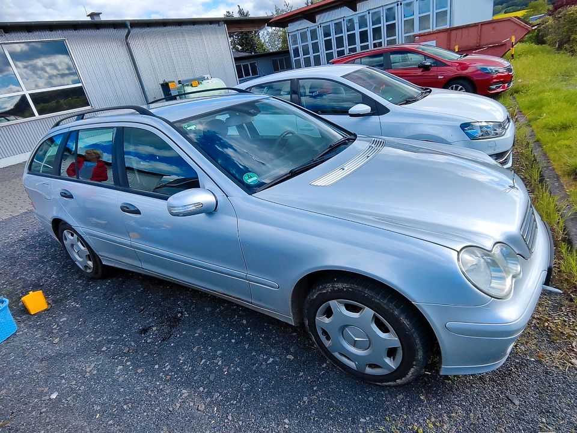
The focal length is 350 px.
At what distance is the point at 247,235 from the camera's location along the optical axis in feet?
6.72

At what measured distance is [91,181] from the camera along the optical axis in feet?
9.64

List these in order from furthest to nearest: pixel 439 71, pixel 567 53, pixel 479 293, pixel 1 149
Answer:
pixel 567 53
pixel 1 149
pixel 439 71
pixel 479 293

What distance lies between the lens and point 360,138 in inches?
117

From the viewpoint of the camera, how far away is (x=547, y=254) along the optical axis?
196cm

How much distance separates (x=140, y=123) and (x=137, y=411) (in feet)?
6.22

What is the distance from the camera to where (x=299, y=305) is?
211 cm

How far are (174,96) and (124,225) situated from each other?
167 cm

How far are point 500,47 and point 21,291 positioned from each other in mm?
13943

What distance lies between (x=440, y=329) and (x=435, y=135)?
2956 millimetres

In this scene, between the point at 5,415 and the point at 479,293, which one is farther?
the point at 5,415

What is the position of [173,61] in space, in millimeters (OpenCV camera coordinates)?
(-4539, -6103, 13875)

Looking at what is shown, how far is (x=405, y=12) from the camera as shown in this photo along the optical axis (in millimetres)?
15141

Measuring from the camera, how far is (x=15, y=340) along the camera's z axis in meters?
2.89

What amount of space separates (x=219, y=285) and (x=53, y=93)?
11027 mm

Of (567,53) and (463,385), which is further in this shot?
(567,53)

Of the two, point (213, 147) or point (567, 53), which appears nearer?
point (213, 147)

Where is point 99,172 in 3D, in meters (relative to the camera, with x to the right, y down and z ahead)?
(-1.55, -0.36, 2.88)

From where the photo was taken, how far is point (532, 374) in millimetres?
1909

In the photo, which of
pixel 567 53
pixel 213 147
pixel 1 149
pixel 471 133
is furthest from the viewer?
pixel 567 53

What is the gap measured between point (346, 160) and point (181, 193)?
3.78ft

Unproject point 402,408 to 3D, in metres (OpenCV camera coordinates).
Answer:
(0.60, 1.01, 1.85)

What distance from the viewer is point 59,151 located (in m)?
3.33
